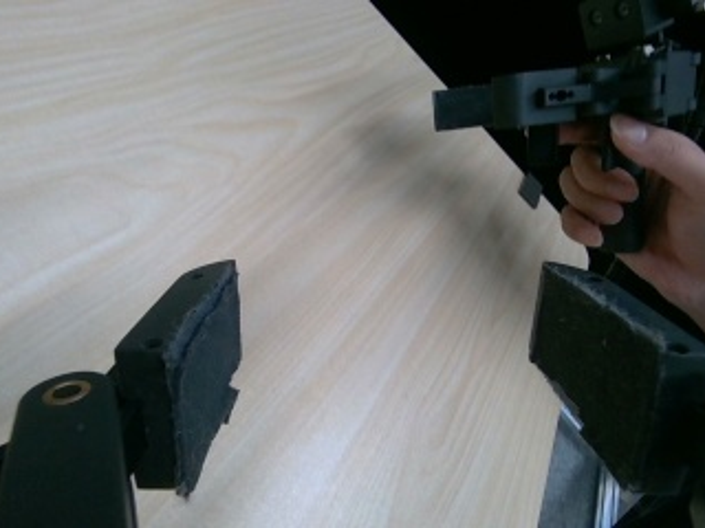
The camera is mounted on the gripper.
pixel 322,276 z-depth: 9 in
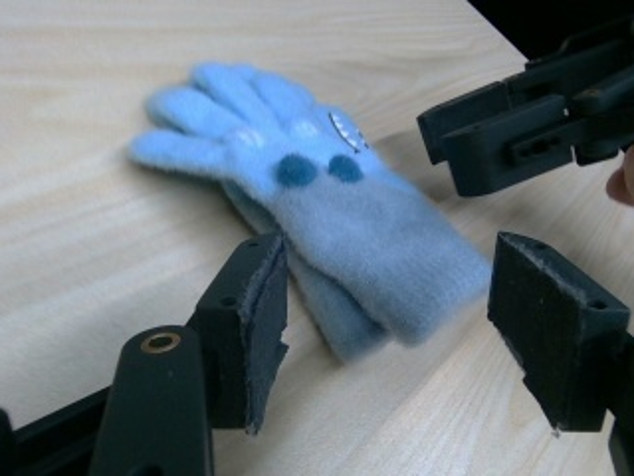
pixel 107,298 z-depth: 5 in
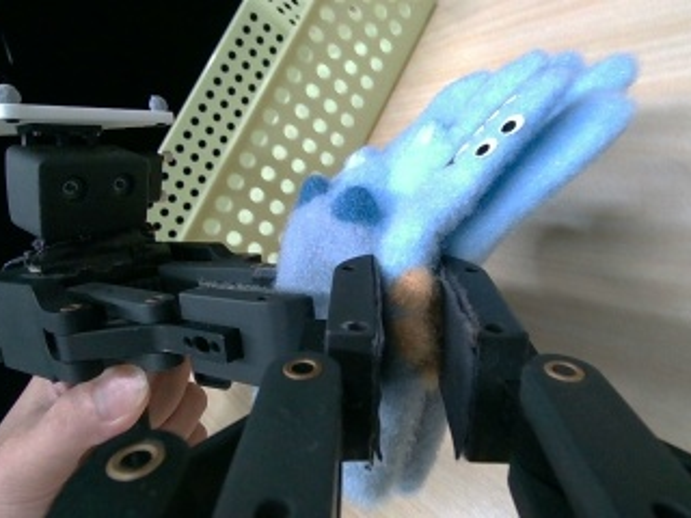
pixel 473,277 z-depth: 4 in
